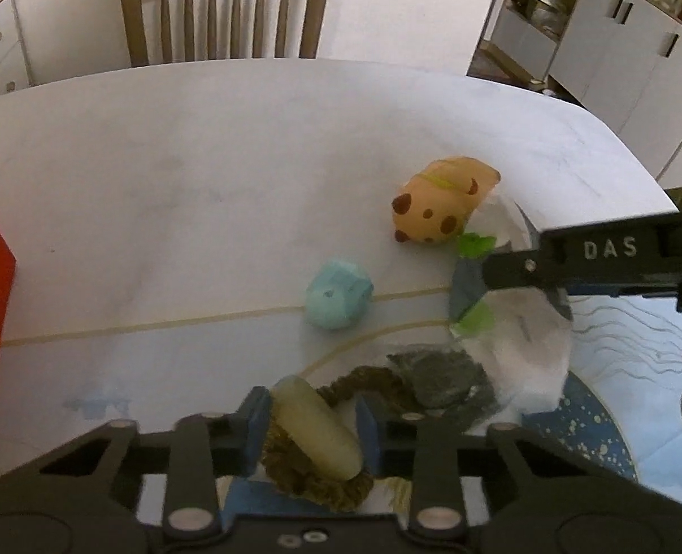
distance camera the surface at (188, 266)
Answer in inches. 9.1
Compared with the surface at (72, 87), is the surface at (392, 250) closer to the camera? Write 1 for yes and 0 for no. 1
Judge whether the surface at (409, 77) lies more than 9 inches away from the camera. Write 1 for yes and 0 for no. 1
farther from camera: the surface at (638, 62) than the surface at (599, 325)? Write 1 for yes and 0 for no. 1
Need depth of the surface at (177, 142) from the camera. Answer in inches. 11.7
